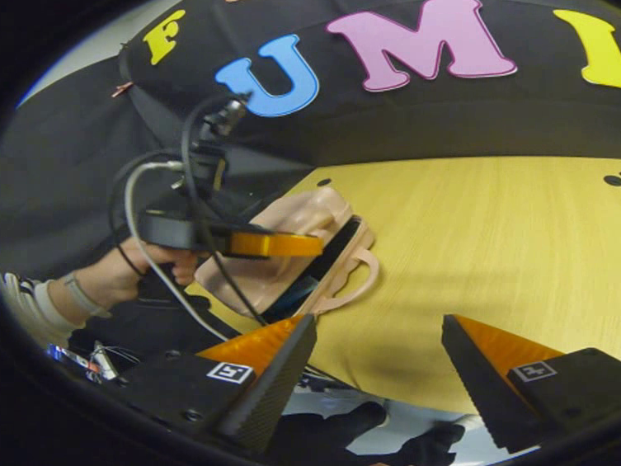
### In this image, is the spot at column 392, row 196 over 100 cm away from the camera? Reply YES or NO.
NO

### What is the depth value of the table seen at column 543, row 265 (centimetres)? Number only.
25.1

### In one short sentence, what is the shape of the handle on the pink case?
The handle is a curved loop.

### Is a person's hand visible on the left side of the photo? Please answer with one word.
Yes

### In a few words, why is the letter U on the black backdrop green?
It is blue, not green.

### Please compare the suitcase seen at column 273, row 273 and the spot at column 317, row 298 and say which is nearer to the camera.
suitcase seen at column 273, row 273

